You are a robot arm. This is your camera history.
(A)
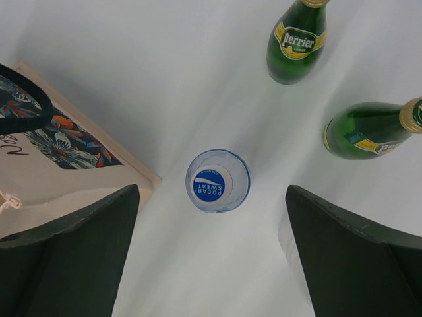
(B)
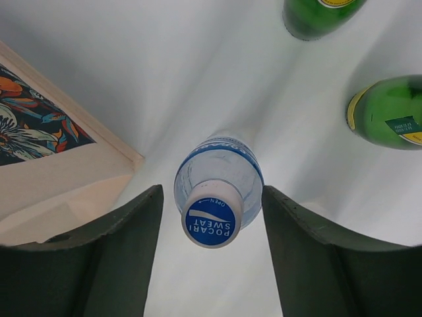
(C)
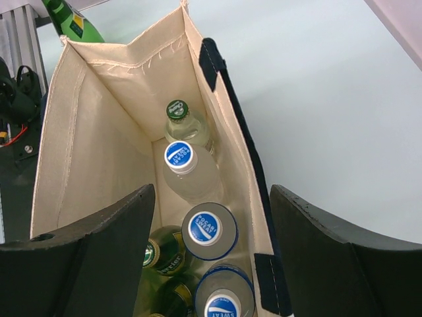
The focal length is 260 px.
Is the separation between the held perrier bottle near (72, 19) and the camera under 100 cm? Yes
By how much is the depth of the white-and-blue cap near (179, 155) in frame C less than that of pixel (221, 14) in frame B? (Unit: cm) 4.2 cm
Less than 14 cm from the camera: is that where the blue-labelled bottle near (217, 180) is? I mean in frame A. No
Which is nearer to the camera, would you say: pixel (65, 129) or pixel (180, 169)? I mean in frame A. Pixel (65, 129)
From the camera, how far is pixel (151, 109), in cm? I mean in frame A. 41.7 cm
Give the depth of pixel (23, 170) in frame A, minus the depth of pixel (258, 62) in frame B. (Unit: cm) -10.7 cm
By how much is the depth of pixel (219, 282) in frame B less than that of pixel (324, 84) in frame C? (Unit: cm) 13.4 cm
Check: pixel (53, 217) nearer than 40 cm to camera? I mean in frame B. Yes
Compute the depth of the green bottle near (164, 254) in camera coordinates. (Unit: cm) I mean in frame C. 28.8 cm
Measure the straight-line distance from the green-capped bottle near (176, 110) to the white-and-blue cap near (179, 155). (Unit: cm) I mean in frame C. 8.2 cm
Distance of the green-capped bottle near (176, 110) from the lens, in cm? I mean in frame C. 31.5 cm
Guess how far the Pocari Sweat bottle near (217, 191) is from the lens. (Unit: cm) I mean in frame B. 12.3 cm
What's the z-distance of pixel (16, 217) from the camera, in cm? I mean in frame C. 46.3 cm
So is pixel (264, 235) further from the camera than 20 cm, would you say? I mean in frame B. Yes
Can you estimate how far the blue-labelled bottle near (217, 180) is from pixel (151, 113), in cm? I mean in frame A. 26.3 cm
